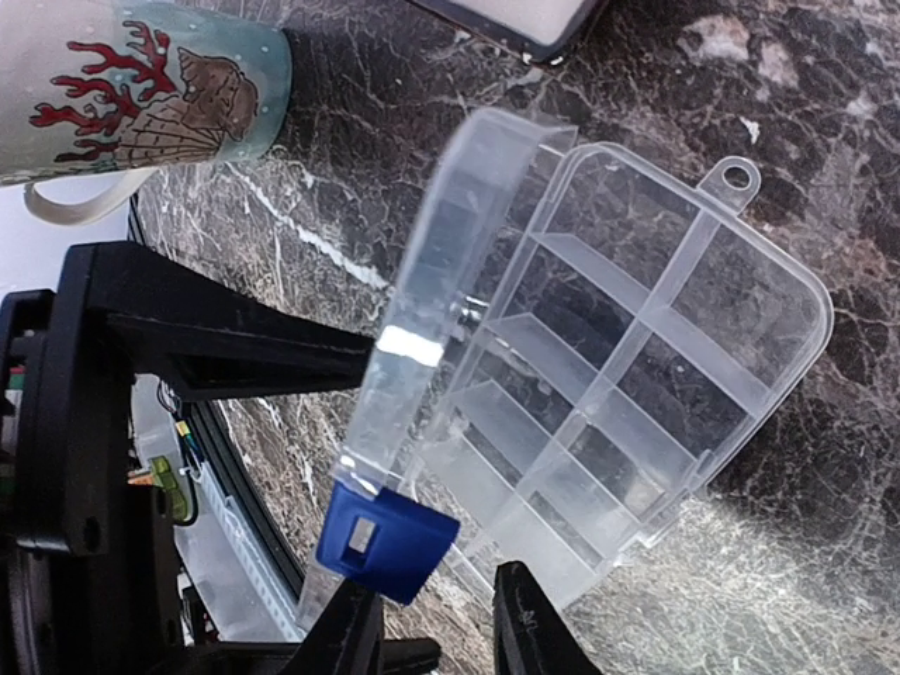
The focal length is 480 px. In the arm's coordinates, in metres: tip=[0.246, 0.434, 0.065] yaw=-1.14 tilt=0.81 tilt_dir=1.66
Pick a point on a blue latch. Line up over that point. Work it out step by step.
Blue latch: pixel (386, 542)
Where the gripper would land: (555, 501)
Error right in the image ≈ 0.007 m, ignoring height (the point only appears left of the landing spot because of the viewpoint)
Error up in the image ≈ 0.024 m, ignoring height (the point only appears below the landing spot because of the viewpoint)
Image right, in the arm's axes = (cos(yaw), sin(yaw)) = (cos(-1.14), sin(-1.14)) = (0.418, -0.909)
Image up, in the arm's axes = (-sin(yaw), cos(yaw)) = (0.909, 0.418)
Move = error right × image right + error up × image up = 0.007 × (0.418, -0.909) + 0.024 × (0.909, 0.418) = (0.025, 0.004) m
Goal = tip + move = (0.246, 0.434) + (0.025, 0.004) = (0.271, 0.438) m
Distance to move = √(0.025² + 0.004²) = 0.025 m
Already lined up (within 0.02 m)? 0.025 ≥ 0.02, so no
